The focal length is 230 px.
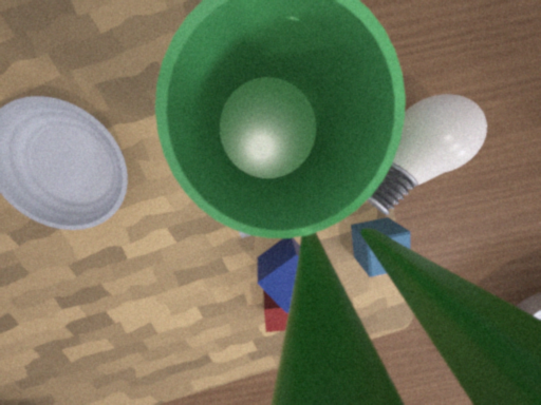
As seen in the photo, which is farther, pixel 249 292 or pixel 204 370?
pixel 204 370

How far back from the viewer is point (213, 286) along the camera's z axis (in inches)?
7.48

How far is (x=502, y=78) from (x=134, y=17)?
0.243 m

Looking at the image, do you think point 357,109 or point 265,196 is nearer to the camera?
point 357,109

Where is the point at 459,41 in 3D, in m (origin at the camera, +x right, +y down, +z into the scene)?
(0.124, -0.106, 0.148)

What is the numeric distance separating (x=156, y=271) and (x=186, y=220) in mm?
52

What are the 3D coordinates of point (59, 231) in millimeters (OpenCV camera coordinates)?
(-158, 22, 169)

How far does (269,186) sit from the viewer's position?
0.450 feet

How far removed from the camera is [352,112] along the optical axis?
0.093m

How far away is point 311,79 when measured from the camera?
117 millimetres

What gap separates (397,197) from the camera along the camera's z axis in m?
0.144

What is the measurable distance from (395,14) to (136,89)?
0.559 ft

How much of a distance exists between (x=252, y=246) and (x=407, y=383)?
232mm

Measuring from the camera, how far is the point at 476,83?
15.6cm

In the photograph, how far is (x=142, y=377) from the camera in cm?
21.4

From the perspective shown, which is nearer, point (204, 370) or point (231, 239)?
point (231, 239)

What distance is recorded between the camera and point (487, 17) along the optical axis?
0.145 m

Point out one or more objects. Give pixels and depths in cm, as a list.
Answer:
- bowl [59,164]: 15.1 cm
- mug [280,112]: 14.9 cm
- bulb [431,145]: 12.4 cm
- block [364,250]: 16.2 cm
- cube [279,271]: 15.1 cm
